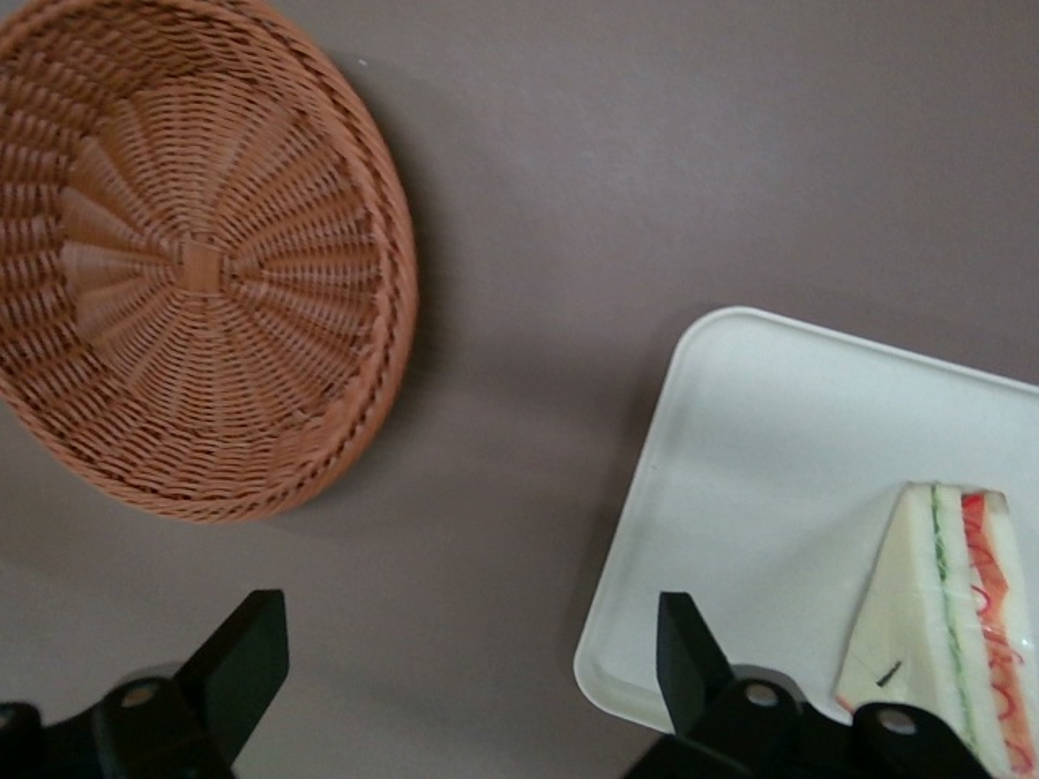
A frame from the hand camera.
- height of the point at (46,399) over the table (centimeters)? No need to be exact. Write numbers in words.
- Four centimetres.
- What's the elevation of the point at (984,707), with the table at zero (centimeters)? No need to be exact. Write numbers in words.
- Eight centimetres.
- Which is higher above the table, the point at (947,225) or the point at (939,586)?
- The point at (939,586).
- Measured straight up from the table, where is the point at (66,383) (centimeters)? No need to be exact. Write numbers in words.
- Three centimetres.
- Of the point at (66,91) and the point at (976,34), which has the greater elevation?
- The point at (66,91).
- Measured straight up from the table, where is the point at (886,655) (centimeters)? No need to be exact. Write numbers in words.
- Four centimetres.
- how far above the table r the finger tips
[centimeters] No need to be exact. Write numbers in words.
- Twenty-one centimetres.
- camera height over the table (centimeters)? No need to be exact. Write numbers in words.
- Thirty-six centimetres.
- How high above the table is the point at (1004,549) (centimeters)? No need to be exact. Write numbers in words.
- Three centimetres.
